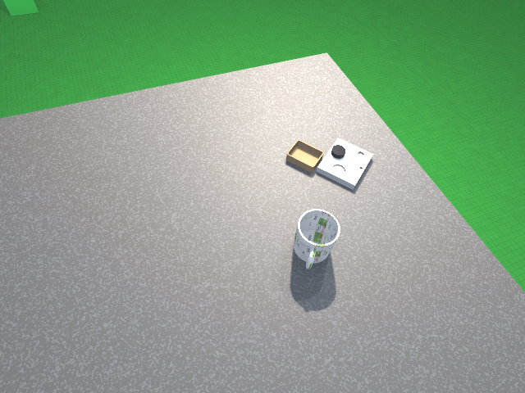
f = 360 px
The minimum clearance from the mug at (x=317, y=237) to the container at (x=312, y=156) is 156 mm.
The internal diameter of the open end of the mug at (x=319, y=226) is 73 mm.
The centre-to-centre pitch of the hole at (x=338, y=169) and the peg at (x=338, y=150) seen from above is 50 mm.
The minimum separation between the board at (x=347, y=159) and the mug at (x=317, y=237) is 144 mm.
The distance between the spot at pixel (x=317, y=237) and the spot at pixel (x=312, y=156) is 226 mm.
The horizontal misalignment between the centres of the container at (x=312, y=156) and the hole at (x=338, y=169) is 87 mm.
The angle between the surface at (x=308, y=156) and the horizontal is 1 deg.
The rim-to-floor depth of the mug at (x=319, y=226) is 74 mm.
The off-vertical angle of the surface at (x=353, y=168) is 90 deg.
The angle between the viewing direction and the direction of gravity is 35 deg.
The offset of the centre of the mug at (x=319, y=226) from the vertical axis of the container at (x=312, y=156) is 236 mm.
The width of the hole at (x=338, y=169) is 31 mm.
